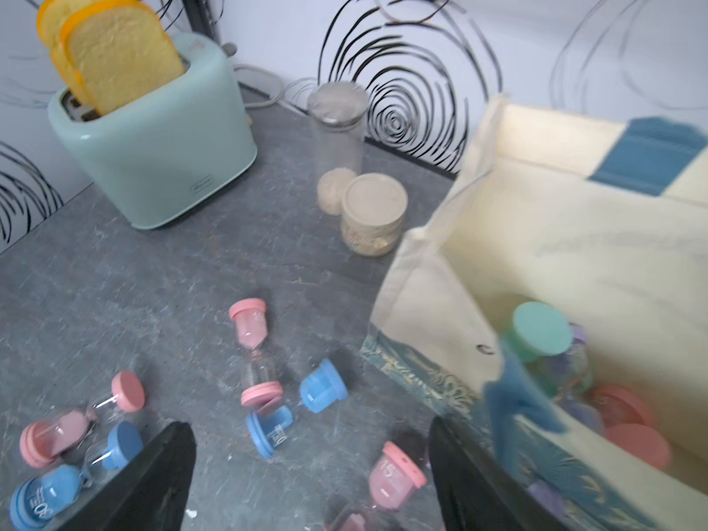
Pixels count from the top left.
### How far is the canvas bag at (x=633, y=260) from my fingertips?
10.7 inches

